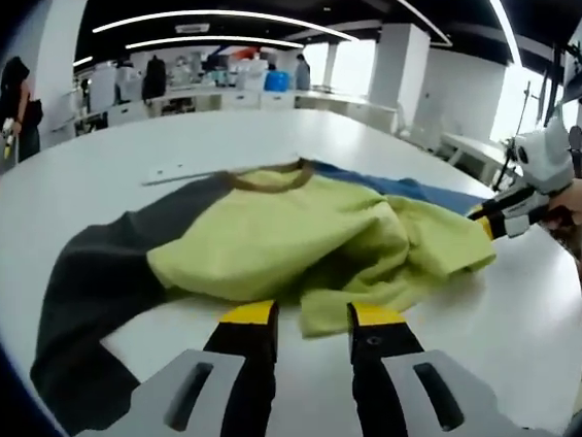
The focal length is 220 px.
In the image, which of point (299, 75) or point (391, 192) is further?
point (299, 75)

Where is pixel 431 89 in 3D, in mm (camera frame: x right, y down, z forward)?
(2776, -2625, 3170)

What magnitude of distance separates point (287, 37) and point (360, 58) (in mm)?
2336

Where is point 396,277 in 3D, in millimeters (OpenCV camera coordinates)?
(82, 48, 154)

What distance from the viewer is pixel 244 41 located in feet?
14.092

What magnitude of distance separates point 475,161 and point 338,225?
2.594 metres

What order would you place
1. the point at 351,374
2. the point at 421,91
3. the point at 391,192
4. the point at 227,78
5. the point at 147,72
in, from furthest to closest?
the point at 227,78 > the point at 421,91 > the point at 147,72 > the point at 391,192 > the point at 351,374

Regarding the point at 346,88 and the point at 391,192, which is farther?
the point at 346,88

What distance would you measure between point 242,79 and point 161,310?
2.383m

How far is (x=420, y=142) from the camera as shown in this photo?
9.053 feet

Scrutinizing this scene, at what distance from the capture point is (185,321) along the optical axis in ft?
0.390

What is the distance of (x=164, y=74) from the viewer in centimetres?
147.6

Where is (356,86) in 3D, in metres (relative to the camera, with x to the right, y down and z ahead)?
(1.435, -3.000, 4.133)

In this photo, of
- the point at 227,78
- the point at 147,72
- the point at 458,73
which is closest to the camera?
the point at 147,72

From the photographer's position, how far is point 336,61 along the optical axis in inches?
172.96

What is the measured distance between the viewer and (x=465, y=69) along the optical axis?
239.1 centimetres

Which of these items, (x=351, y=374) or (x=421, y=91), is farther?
(x=421, y=91)

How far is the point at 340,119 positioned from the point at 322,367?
853 millimetres

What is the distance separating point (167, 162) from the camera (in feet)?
1.044

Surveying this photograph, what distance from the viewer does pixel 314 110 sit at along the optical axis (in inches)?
35.22

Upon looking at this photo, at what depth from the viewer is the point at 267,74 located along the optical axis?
1981 mm

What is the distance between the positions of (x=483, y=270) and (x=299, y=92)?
2851 mm

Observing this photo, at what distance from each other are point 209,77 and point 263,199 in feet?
17.909
